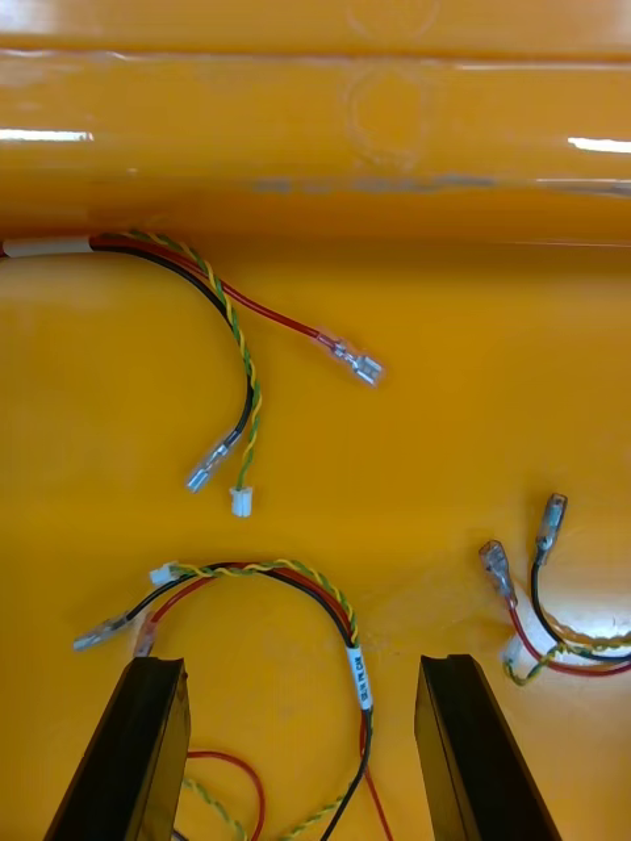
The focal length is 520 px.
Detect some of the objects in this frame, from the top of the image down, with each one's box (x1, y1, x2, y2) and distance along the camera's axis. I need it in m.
wire harness: [0, 230, 383, 518]; 0.134 m
wire harness: [480, 493, 631, 686]; 0.156 m
wire harness: [117, 560, 393, 841]; 0.163 m

